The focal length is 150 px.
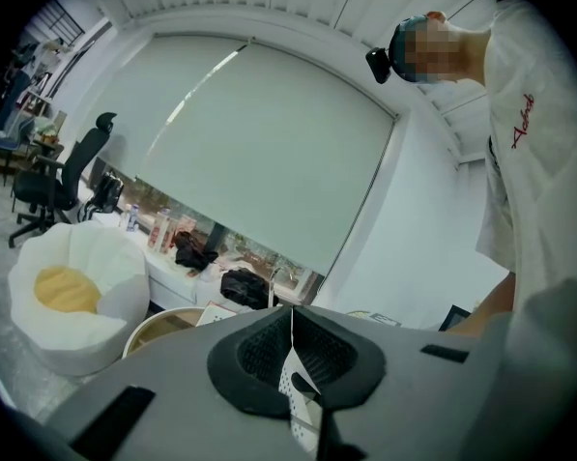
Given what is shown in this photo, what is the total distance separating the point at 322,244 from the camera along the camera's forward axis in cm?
111.8

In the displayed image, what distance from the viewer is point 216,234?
1.02 meters

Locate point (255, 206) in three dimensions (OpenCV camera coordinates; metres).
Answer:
(-0.236, -0.174, 1.023)

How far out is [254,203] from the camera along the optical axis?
3.347 feet

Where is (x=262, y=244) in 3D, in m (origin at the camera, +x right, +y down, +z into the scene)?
(-0.190, 0.099, 1.048)

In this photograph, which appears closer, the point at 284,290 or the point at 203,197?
the point at 203,197

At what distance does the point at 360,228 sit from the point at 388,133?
106.7 centimetres

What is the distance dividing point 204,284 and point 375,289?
1223 mm

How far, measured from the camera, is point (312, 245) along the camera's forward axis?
1107mm

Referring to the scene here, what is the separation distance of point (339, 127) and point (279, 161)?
635 millimetres

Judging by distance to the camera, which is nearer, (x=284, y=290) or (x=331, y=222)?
(x=331, y=222)

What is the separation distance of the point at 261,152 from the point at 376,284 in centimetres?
134.2

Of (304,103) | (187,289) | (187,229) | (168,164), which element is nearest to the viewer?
(187,289)

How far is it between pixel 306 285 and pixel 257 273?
1.536 ft

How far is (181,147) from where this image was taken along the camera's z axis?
0.90m

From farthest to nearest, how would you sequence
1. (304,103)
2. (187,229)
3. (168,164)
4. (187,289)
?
(187,229) → (304,103) → (168,164) → (187,289)

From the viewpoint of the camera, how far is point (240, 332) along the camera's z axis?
0.222 ft

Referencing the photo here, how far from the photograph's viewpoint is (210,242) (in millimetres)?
1010

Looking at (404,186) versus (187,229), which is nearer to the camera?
(404,186)

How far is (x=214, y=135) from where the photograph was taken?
0.93 m

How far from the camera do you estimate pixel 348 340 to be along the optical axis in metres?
0.06

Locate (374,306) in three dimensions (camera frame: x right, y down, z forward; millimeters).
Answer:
(711, 633, 1013)

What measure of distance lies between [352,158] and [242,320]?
4.423 feet
